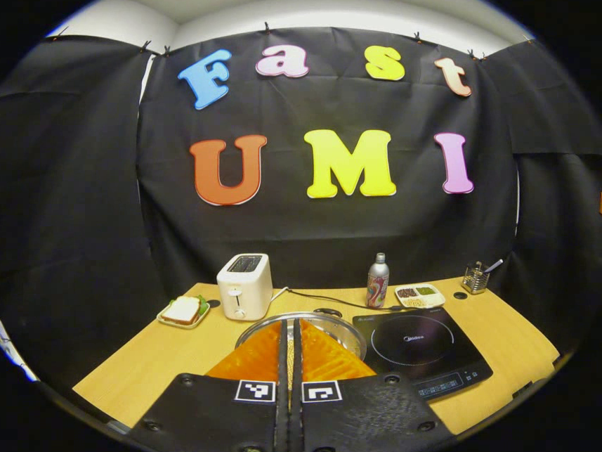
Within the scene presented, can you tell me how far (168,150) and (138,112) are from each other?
1.041 feet

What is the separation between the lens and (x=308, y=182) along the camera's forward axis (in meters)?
0.762

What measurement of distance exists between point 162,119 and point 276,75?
0.497 m

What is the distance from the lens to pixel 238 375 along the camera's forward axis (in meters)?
0.077

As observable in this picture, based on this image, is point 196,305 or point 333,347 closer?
point 333,347

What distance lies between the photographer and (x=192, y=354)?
0.406m

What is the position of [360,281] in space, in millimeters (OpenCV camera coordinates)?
(238, 251, 847)

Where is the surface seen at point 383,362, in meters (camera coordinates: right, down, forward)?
(0.162, 0.301, 0.340)

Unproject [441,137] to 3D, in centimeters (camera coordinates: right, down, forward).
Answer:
(55.9, -39.6, 70.0)

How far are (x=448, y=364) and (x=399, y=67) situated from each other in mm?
1100

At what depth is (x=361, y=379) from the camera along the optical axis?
0.218 feet

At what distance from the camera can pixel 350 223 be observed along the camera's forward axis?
796 millimetres

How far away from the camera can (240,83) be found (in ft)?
2.185

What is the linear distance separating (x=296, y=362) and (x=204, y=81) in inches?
39.29

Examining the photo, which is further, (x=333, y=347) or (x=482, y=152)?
(x=482, y=152)

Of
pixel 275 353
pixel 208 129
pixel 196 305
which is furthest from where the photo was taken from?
pixel 208 129

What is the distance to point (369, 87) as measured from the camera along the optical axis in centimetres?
66.5

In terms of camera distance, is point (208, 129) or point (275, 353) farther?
point (208, 129)

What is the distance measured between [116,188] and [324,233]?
86.3 centimetres

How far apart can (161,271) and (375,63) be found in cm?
134.5

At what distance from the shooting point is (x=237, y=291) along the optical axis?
1.788 feet

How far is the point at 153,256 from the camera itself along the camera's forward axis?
2.728ft

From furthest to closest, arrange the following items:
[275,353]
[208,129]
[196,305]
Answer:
[208,129] > [196,305] > [275,353]
